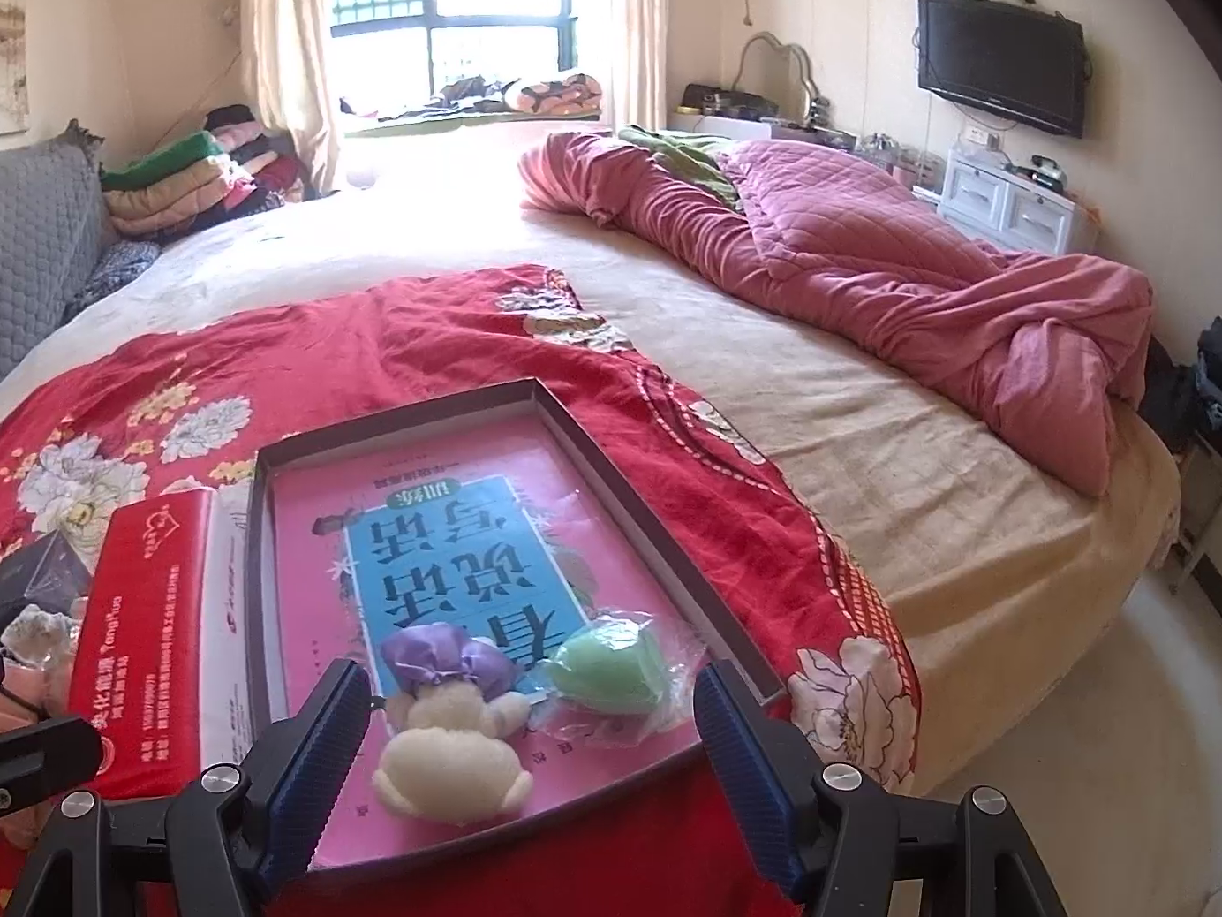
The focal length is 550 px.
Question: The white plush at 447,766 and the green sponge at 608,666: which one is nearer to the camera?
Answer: The white plush

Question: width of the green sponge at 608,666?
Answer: 4.7 cm

